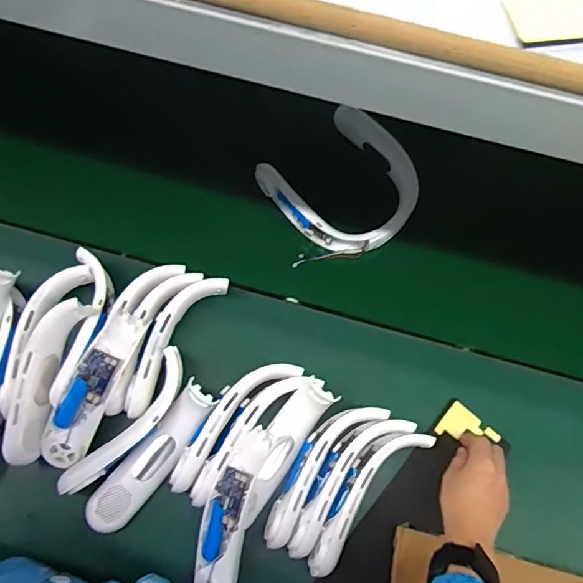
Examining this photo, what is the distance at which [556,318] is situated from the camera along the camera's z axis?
66.5 centimetres

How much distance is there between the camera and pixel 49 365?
0.562 metres

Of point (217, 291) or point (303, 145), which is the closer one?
point (217, 291)

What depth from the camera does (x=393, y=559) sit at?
524 mm

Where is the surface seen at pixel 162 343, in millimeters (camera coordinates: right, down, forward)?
(-156, 63, 572)

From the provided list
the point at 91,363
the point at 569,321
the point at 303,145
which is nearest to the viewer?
the point at 91,363

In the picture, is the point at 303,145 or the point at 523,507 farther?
the point at 303,145

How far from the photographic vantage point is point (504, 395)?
0.616 metres

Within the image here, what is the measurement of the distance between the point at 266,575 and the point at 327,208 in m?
0.620

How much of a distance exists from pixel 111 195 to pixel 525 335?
0.728 meters

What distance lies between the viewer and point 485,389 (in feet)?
2.018

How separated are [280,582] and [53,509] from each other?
0.280 m

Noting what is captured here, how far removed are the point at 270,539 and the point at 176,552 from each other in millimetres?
154

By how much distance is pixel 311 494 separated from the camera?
546 millimetres

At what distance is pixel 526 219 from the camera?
0.779 meters

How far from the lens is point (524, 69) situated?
8.98 inches

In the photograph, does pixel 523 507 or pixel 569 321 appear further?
pixel 569 321

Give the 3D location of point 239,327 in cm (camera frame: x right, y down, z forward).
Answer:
(-7.0, 4.8, 64.3)

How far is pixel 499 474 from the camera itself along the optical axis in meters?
0.510

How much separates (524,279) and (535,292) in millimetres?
24

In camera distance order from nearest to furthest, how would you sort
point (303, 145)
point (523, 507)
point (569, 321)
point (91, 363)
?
point (91, 363) < point (523, 507) < point (569, 321) < point (303, 145)

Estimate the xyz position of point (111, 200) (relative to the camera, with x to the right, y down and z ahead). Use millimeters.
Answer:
(-330, -167, 873)

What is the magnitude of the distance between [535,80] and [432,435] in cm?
43.5
